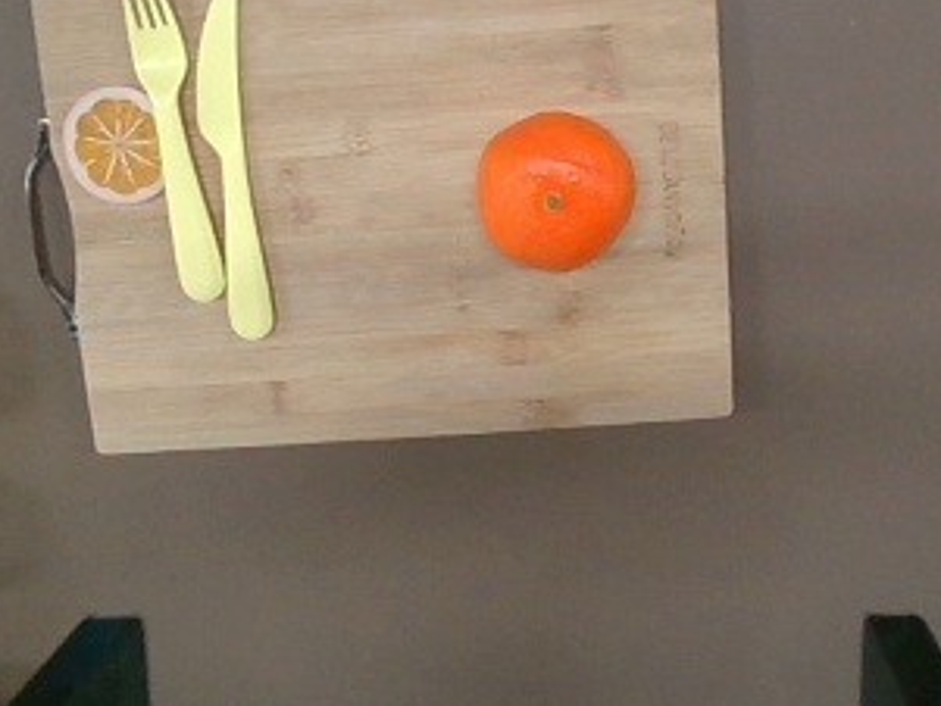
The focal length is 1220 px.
Which way in the image should the fruit at [558, 179] be dragged so it ends up nearer the orange at [107, 132], left or right?
[1] left
[2] right
1
To start with the rightmost of the two items in the image, which should the arm pick up, the fruit at [558, 179] or the orange at [107, 132]?
[1] the fruit
[2] the orange
1
